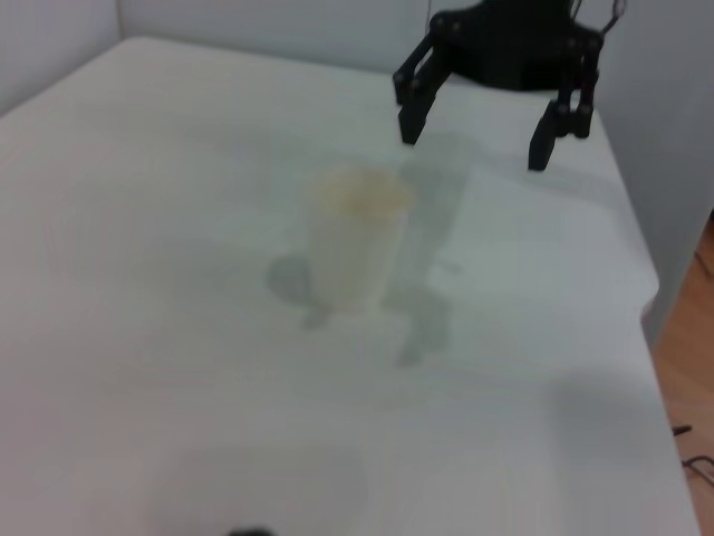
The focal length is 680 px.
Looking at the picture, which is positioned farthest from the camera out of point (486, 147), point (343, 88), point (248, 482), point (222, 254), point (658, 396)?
point (343, 88)

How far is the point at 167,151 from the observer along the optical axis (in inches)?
24.27

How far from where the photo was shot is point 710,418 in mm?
1459

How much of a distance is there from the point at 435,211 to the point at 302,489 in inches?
12.08

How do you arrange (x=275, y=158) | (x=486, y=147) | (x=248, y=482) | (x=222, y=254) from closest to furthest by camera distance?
(x=248, y=482)
(x=222, y=254)
(x=275, y=158)
(x=486, y=147)

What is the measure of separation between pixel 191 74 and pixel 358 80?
19.6cm

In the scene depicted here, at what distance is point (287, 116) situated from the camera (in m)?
0.710

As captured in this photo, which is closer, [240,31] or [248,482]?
[248,482]

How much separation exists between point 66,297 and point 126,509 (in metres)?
0.169

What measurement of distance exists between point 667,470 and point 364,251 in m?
0.209

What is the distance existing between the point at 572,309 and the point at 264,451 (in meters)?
0.250

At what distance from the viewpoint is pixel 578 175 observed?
66.8 centimetres

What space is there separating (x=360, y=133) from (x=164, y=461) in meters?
0.440

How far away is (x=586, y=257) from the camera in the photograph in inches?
21.49

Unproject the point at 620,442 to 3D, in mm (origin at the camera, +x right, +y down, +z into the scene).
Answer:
(153, 97, 387)

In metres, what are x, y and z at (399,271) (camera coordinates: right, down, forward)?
(0.037, 0.001, 0.501)

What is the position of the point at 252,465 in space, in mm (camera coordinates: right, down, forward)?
(-49, 98, 346)

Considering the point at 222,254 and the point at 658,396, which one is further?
the point at 222,254

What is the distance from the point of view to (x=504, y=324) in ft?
1.520

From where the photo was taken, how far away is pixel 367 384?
0.402m

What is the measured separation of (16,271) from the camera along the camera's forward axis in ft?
1.483

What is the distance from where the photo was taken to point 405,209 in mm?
411

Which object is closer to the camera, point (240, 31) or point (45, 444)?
point (45, 444)
